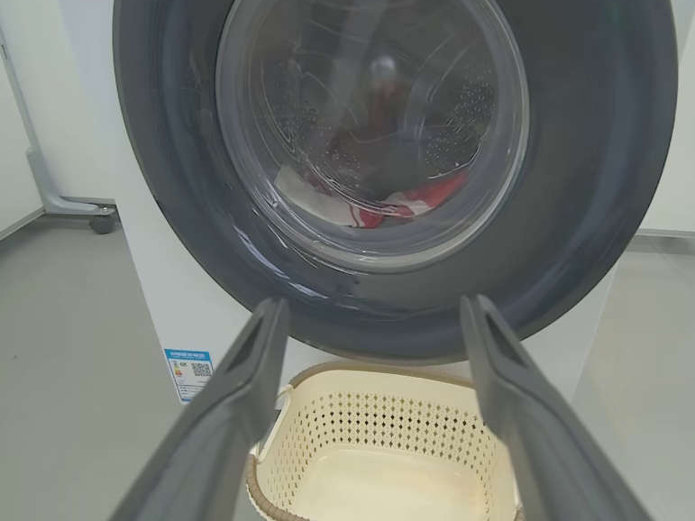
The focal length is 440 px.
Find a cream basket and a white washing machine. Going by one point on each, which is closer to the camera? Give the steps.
Cream basket: at (378, 475), depth ~ 58.2 cm
White washing machine: at (393, 98), depth ~ 46.0 cm
Compare the depths: 46.0 < 58.2
Closer: white washing machine
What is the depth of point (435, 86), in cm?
44.5
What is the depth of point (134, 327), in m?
0.85
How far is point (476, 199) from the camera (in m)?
0.47
